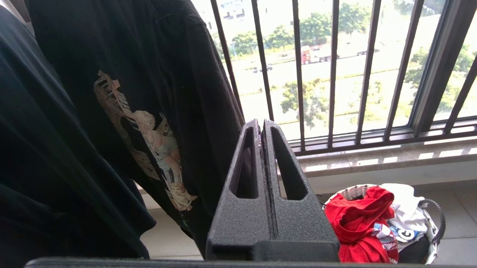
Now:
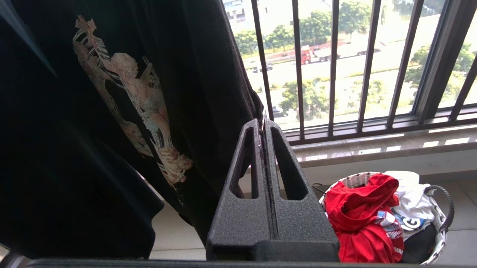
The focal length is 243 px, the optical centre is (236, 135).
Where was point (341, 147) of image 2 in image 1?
[340, 158]
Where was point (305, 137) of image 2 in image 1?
[306, 148]
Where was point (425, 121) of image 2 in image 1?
[421, 134]
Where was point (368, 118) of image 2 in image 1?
[366, 129]
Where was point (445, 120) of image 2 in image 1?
[440, 133]
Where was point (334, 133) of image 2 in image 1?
[333, 145]
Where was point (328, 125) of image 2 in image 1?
[328, 137]
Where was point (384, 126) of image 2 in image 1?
[381, 138]
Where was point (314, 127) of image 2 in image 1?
[314, 138]
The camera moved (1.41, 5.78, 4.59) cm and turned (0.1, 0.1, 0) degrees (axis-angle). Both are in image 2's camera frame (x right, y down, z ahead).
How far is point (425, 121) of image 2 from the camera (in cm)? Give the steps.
Same point in image 1: (421, 134)
Lens distortion: small
Corrected for the turn = (421, 134) rotated by (-0.1, -0.1, 0) degrees = (420, 134)
Disparity in y = 134 − 121 = 13 px
Pixels from centre = 134 − 135 = -1 px
Depth = (focal length × move down − pixels from centre × move ahead) / disparity = (243 × 5.78 − (-1) × 4.59) / 13 = (1404.54 − (-4.59)) / 13 = 1409.13 / 13 = 108.4 cm
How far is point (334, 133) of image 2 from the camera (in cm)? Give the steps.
Same point in image 1: (333, 145)
Lens distortion: small
Corrected for the turn = (333, 145) rotated by (-0.1, -0.1, 0) degrees = (333, 145)
Disparity in y = 145 − 133 = 12 px
Pixels from centre = 145 − 135 = 10 px
Depth = (focal length × move down − pixels from centre × move ahead) / disparity = (243 × 5.78 − 10 × 4.59) / 12 = (1404.54 − 45.9) / 12 = 1358.64 / 12 = 113.2 cm
